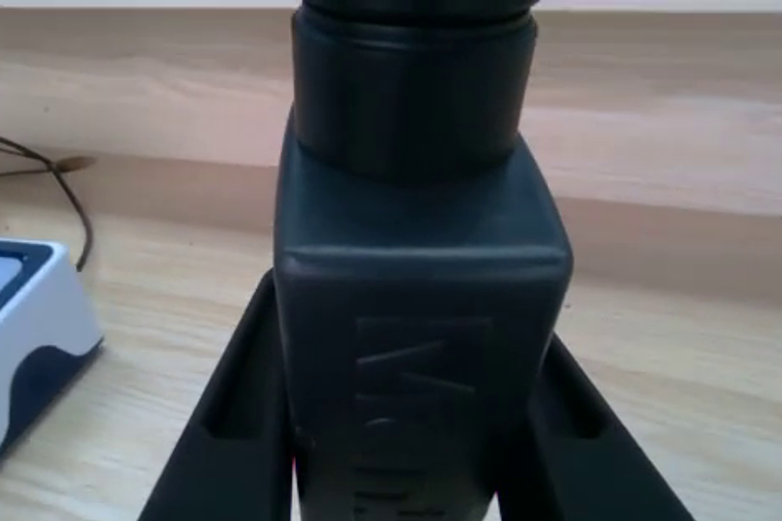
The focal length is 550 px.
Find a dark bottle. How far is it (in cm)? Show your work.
Pixel: (424, 259)
Edge pixels: (276, 285), (566, 285)
Span in pixels = 566 − 276 = 290 px
Actual span ≈ 3.4 cm
Distance = focal length × actual span / span in pixels = 550 × 3.4 / 290 = 6.4 cm
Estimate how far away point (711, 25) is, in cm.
37.0
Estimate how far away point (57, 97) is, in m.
0.599
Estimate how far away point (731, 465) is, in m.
0.250
